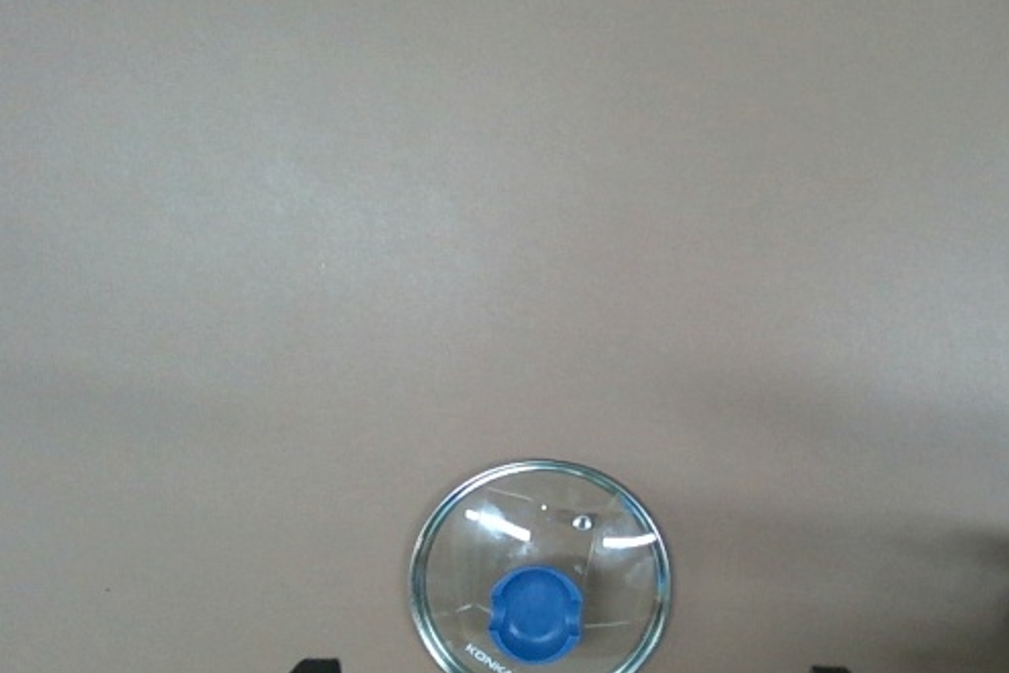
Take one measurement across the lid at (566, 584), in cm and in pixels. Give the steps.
True span ≈ 17.2 cm
Edge pixels: (410, 584), (669, 584)
Apparent span = 669 - 410 = 259 px
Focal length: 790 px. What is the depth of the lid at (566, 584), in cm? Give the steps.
Depth = focal length · true span / apparent span = 790 · 17.2 / 259 = 52.5 cm
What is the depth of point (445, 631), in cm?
52.9
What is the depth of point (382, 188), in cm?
49.1
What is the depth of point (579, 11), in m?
0.484
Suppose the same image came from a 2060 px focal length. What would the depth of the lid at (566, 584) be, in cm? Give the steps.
Depth = focal length · true span / apparent span = 2060 · 17.2 / 259 = 136.8 cm
